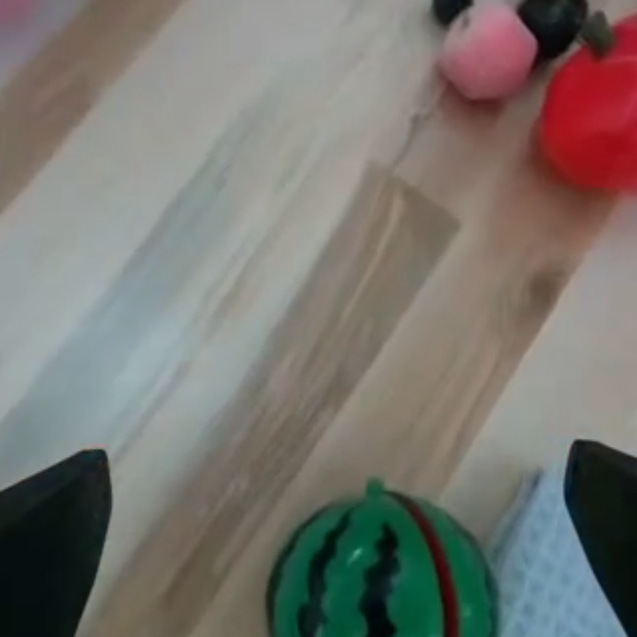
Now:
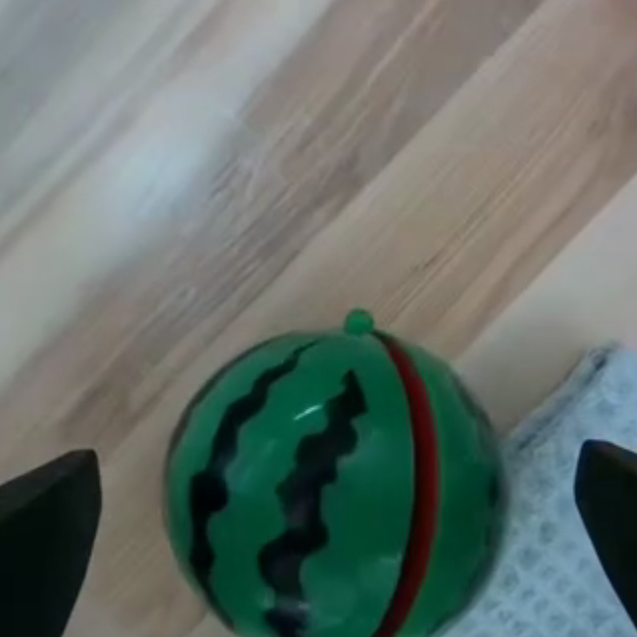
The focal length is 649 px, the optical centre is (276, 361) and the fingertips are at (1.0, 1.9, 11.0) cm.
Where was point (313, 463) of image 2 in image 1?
[371, 585]
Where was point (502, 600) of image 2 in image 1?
out of view
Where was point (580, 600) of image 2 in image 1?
out of view
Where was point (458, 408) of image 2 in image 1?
[455, 533]
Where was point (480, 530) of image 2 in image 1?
[483, 611]
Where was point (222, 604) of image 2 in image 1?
out of view
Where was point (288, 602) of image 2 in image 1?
out of view
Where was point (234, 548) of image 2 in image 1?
out of view
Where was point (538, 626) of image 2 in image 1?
out of view
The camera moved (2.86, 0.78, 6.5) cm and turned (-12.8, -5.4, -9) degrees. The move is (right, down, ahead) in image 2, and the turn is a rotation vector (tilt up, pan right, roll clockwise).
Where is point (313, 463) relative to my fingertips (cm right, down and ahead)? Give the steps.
In image 1: (371, 585)
Lens distortion: small
With the camera's turn undone = (371, 585) rotated by (12.8, 5.4, 9) degrees = (404, 451)
Parallax in x = 404 - 313 = 91 px
Pixels from centre = 404 - 276 = 128 px
Depth = (focal length · move right - pixels from centre · move ahead) / parallax = (649 · 2.86 - 128 · 6.5) / 91 = (1856.14 - 832) / 91 = 1024.14 / 91 = 11.3 cm
Right of the camera = (x - centre x) · depth / focal length = (313 - 276) · 11.3 / 649 = 0.6 cm
Down from the camera = (y - centre y) · depth / focal length = (463 - 361) · 11.3 / 649 = 1.8 cm
From the fingertips = (right, down, depth) - fingertips = (0.6, 1.8, 11.3) - (1.0, 1.9, 11.0) = (-0.4, -0.1, 0.3) cm
Between the fingers? yes
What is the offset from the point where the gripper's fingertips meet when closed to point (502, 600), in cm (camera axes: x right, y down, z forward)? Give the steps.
In image 1: out of view, so can't triangulate
Depth by eye ≈ 15.2 cm
Right of the camera = (x - centre x) · depth / focal length = (502 - 276) · 15.2 / 649 = 5.3 cm
Down from the camera = (y - centre y) · depth / focal length = (600 - 361) · 15.2 / 649 = 5.6 cm
From the fingertips = (right, down, depth) - fingertips = (5.3, 5.6, 15.2) - (1.0, 1.9, 11.0) = (4.3, 3.7, 4.2) cm
Between the fingers? no
